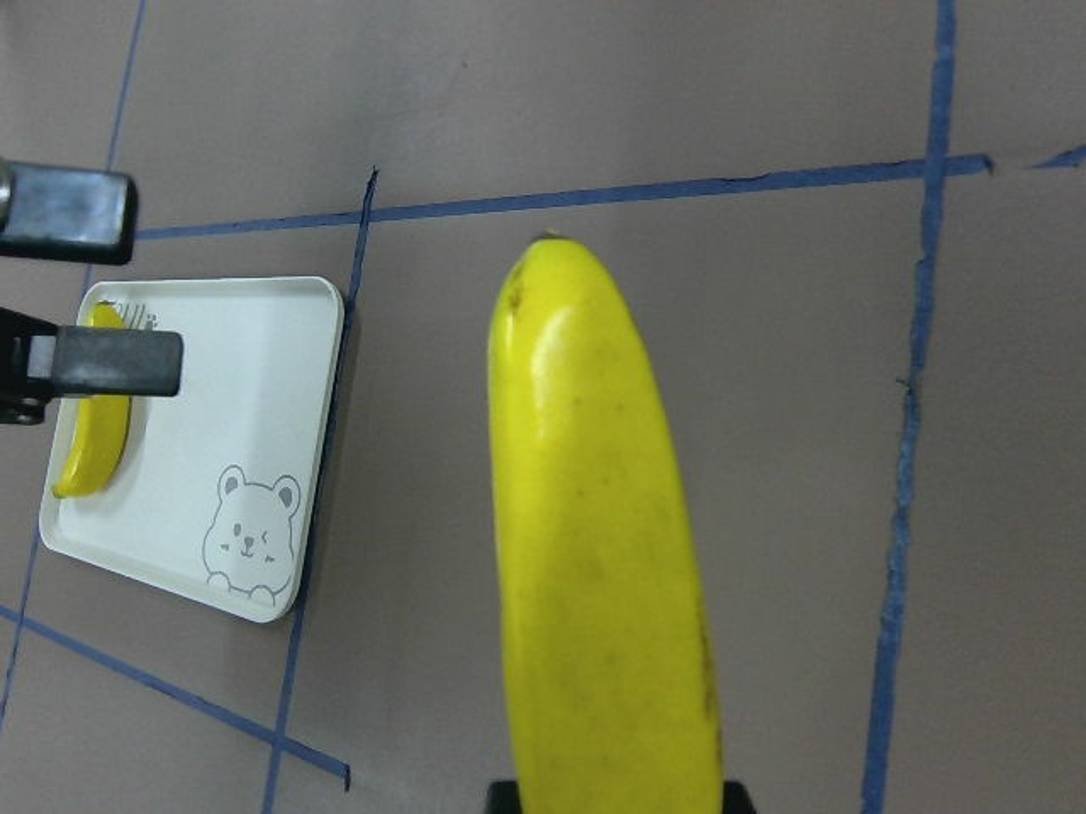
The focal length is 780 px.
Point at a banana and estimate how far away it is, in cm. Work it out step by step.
Position in the image: (604, 640)
Endpoints: (498, 536), (687, 520)
Span in the image = √((687 − 498)² + (536 − 520)²) = 190 px
Real span ≈ 3.2 cm
Distance from the camera = focal length × real span / span in the image = 780 × 3.2 / 190 = 13.1 cm
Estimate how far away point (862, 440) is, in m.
0.39
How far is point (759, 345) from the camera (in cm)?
42.6
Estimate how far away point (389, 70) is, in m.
0.62
